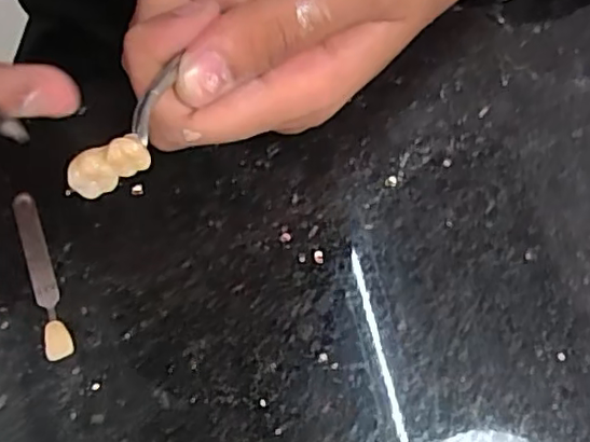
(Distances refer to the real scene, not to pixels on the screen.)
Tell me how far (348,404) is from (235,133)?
8.8 cm

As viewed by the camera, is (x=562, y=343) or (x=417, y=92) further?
(x=417, y=92)

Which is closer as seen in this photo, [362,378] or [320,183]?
[362,378]

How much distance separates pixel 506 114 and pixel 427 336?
0.085m

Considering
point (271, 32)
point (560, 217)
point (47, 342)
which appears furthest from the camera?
point (560, 217)

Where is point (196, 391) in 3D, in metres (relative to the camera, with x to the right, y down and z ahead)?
(-0.030, 0.052, 0.203)

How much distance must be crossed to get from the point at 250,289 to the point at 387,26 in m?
0.090

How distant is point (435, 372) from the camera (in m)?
0.205

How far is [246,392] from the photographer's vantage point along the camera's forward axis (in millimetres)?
202

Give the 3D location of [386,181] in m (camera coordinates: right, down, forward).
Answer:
(0.031, -0.013, 0.225)

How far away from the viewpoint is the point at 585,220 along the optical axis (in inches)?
8.76

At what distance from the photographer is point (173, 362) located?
205mm

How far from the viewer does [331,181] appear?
225 mm

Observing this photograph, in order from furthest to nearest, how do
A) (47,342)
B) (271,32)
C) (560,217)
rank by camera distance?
1. (560,217)
2. (47,342)
3. (271,32)

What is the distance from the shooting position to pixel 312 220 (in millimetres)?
220

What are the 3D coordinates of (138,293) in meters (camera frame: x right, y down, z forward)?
(-0.049, 0.023, 0.211)

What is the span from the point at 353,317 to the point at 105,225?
0.085m

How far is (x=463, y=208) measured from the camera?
22.2cm

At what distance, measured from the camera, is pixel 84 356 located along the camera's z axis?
204 millimetres

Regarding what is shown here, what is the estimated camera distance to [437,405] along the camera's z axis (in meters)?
0.202

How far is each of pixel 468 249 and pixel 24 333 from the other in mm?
143

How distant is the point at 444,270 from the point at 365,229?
0.029m
